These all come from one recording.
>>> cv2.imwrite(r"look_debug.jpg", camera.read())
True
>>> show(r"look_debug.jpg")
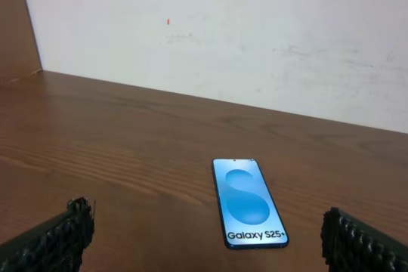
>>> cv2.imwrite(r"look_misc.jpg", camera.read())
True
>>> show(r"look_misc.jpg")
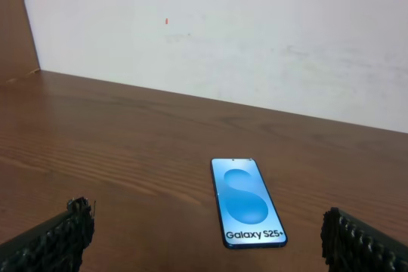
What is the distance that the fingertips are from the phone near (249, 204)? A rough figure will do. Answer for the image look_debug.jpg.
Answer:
About 9 in
